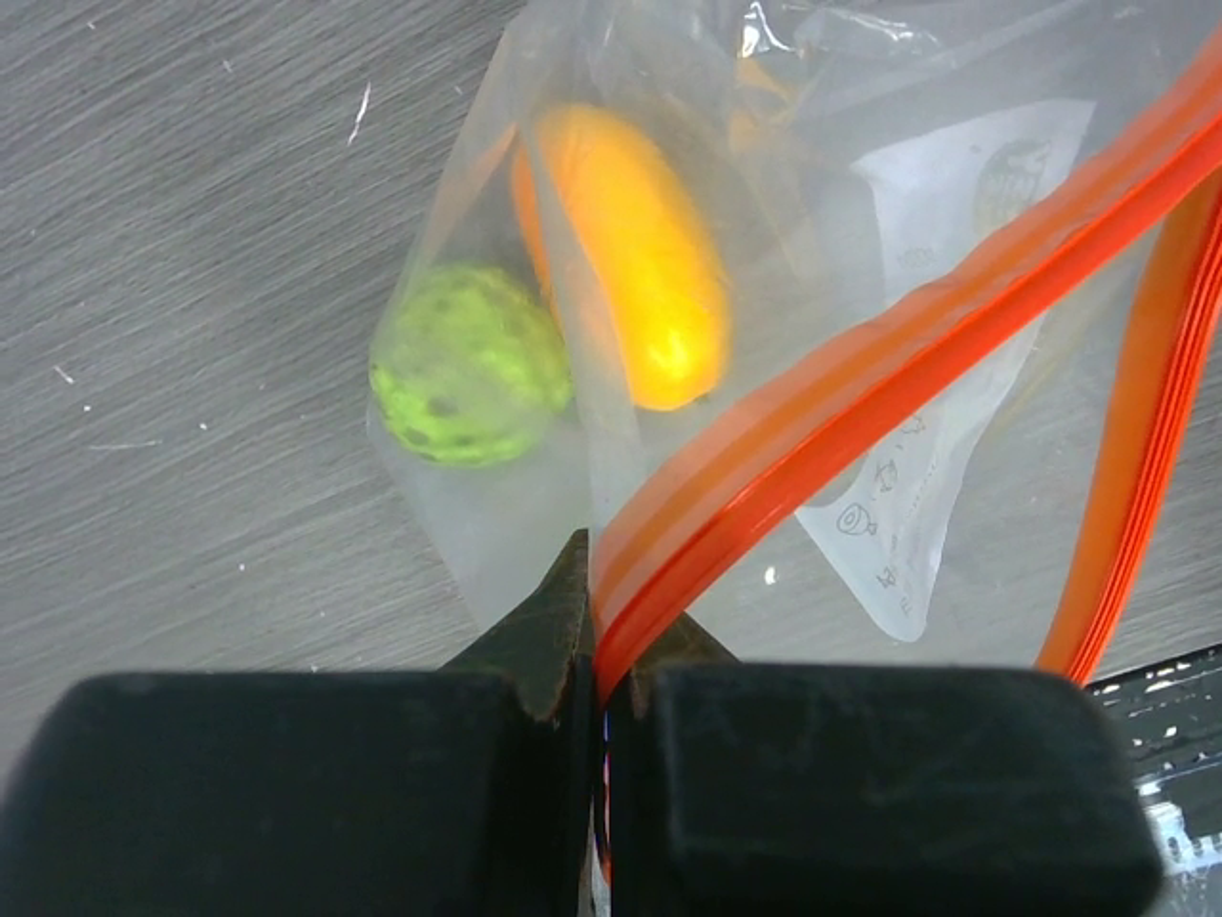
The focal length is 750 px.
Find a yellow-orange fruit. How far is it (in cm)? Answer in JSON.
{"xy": [642, 234], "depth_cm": 27.7}
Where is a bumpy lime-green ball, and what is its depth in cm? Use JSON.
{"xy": [468, 371], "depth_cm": 31.5}
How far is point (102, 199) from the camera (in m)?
0.32
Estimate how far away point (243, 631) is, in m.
0.38
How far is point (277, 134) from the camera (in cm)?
30.6
